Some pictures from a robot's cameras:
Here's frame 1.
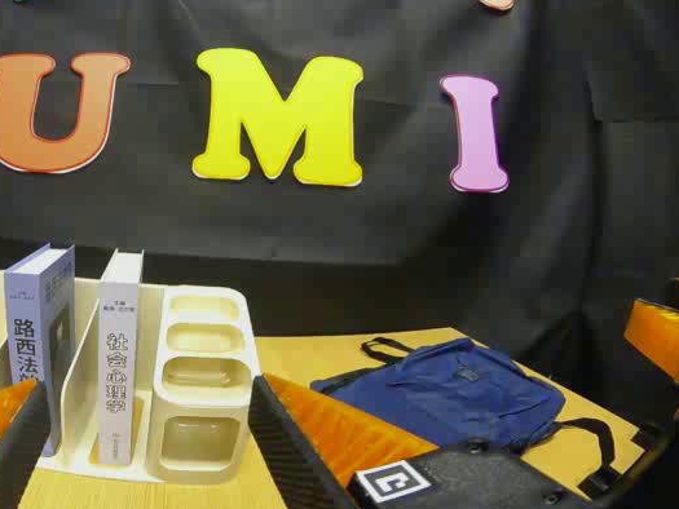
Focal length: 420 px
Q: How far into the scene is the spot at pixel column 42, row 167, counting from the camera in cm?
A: 60.2 cm
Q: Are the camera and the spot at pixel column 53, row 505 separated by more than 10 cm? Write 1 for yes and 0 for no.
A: 1
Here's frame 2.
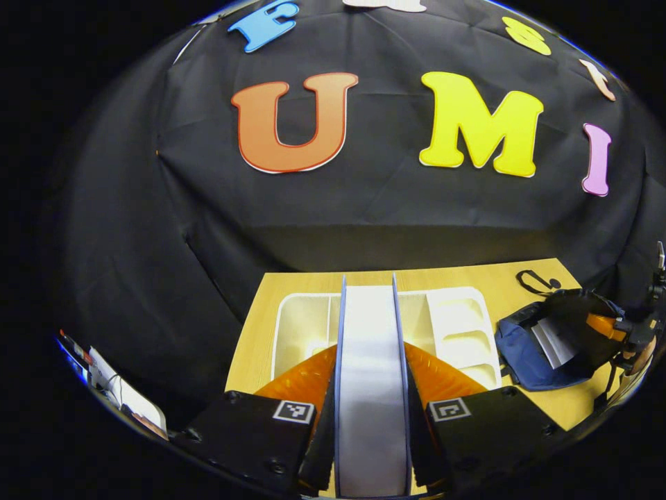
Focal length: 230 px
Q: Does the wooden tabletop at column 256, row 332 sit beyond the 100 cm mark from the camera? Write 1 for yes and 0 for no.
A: 0
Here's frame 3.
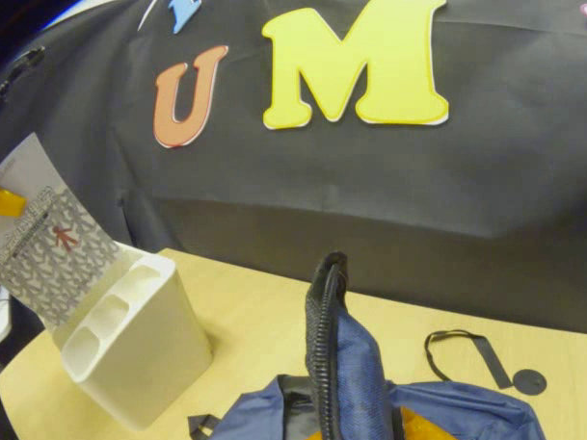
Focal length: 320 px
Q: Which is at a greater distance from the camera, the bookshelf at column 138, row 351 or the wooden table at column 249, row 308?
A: the wooden table
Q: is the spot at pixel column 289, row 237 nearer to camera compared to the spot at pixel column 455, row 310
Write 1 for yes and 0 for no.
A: 0
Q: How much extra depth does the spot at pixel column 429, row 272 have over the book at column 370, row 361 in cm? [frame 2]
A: 51.7 cm
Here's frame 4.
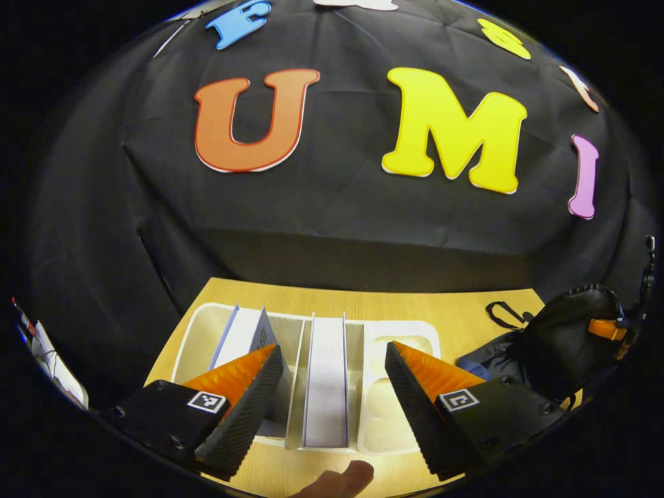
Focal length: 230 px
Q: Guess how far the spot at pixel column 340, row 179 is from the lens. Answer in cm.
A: 45.9 cm
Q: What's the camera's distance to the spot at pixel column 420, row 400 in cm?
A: 7.2 cm
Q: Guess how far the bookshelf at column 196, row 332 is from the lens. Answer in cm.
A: 26.9 cm
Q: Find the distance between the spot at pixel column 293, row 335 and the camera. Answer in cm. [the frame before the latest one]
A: 49.1 cm
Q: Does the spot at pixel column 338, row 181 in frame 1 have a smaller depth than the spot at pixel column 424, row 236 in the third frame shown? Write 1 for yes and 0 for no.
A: 0
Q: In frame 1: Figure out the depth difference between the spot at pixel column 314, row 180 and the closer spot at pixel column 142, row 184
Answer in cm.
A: 13.5 cm
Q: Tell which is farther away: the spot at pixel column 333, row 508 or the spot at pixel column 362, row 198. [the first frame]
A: the spot at pixel column 362, row 198
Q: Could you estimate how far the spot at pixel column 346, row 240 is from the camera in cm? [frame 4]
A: 53.1 cm
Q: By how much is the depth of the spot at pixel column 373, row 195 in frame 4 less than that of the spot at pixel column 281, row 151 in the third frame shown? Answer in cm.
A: 11.7 cm
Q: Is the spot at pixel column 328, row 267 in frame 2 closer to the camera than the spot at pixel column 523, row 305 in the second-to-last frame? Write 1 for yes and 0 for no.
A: 0
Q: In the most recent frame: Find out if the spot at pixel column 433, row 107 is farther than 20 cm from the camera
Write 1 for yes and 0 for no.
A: 1
